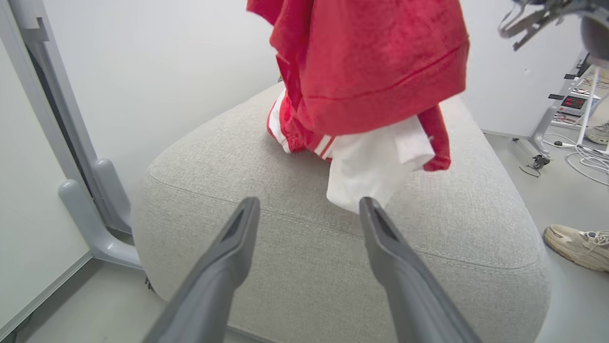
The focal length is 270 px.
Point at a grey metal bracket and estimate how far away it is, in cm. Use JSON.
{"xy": [110, 250], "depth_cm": 55.4}
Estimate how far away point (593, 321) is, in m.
0.553
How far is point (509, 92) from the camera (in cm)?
121.5
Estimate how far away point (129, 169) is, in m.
0.616
